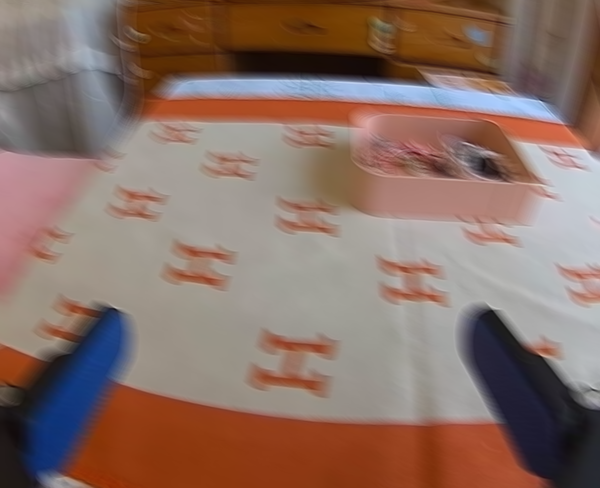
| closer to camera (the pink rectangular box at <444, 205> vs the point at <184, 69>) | The pink rectangular box at <444, 205>. |
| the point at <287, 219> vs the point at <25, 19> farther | The point at <25, 19>. |
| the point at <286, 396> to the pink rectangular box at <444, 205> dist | 9 inches. |
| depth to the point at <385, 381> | 10 inches. |
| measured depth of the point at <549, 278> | 12 inches. |
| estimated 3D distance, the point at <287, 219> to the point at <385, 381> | 7 inches. |
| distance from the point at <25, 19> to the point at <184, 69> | 25 inches. |
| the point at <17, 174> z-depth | 26 inches. |
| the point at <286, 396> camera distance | 10 inches. |
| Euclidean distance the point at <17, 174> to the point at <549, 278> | 35 inches. |
